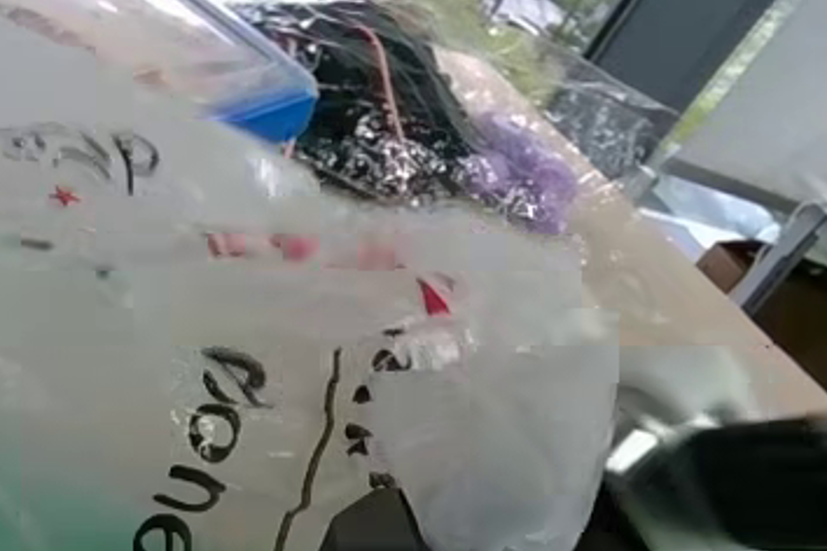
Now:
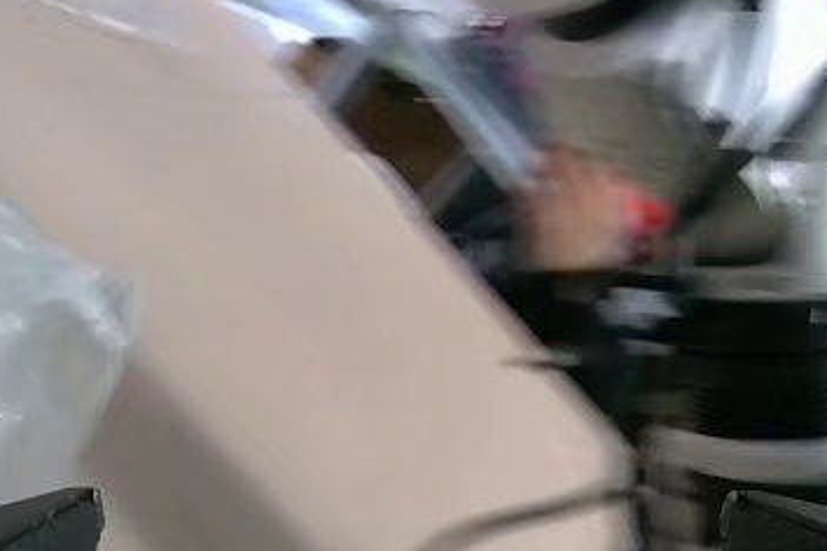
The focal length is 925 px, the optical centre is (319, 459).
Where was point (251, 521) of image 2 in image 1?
out of view
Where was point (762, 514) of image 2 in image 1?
on the gripper
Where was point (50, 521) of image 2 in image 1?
on the gripper
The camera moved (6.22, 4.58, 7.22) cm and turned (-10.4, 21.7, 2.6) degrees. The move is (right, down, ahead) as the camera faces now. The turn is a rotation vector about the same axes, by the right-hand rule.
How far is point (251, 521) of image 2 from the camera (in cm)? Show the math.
In image 1: out of view, so can't triangulate
Estimated depth: about 31.3 cm
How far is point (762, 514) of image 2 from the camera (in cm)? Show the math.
In image 1: it moves with the camera, so can't triangulate
Estimated depth: about 9.8 cm
